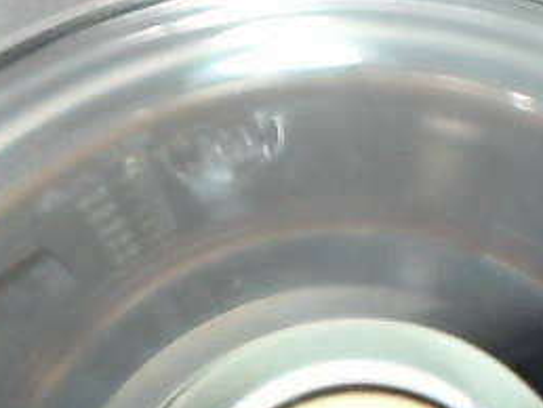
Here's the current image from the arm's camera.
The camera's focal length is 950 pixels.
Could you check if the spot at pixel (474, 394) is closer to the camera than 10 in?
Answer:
Yes.
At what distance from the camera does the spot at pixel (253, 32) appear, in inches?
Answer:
It's 7.4 in away.
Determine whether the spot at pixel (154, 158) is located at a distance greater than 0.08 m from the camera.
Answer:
Yes.
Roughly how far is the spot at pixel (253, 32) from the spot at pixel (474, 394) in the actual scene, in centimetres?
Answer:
Best guess: 8.7 cm.
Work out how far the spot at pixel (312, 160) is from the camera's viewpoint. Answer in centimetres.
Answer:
19.1 cm.
